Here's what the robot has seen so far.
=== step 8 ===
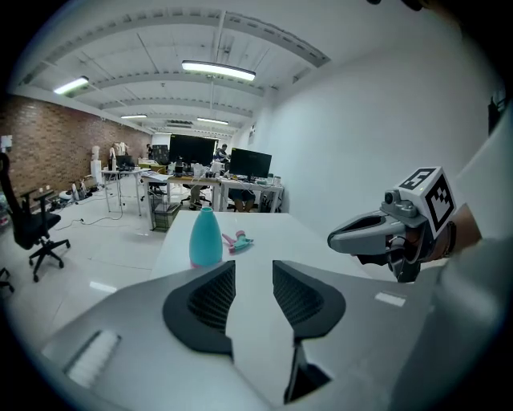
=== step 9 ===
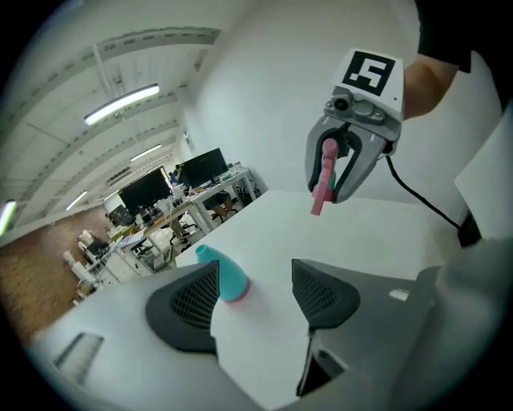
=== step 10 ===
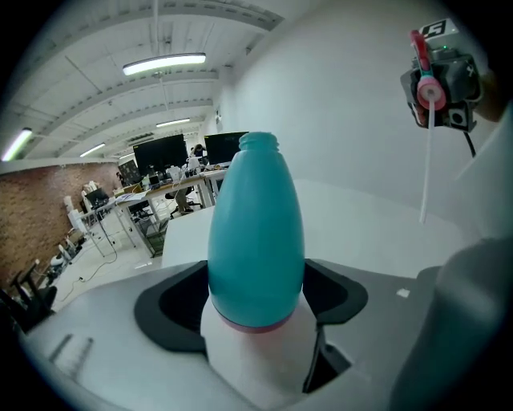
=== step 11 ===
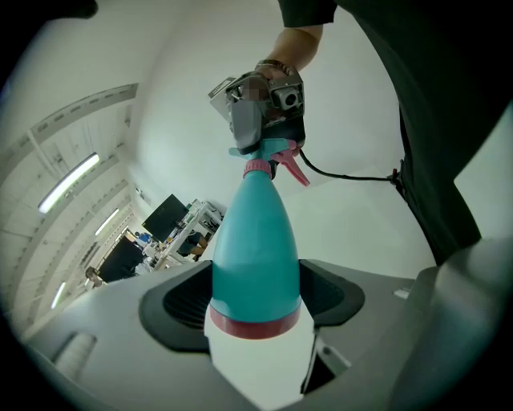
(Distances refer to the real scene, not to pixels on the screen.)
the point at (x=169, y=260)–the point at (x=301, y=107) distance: 169 centimeters
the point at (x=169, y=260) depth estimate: 116 centimeters
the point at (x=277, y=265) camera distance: 8 centimeters
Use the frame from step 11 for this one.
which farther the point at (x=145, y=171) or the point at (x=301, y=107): the point at (x=145, y=171)
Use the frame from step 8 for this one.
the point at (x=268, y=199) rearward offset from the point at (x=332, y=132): 91 centimeters
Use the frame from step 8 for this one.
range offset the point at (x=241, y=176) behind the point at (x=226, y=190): 28 centimeters
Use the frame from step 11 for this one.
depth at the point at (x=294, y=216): 39 centimeters
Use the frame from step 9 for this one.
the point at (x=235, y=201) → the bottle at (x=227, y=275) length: 233 centimeters
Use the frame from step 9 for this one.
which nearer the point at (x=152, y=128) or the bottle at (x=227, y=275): the bottle at (x=227, y=275)
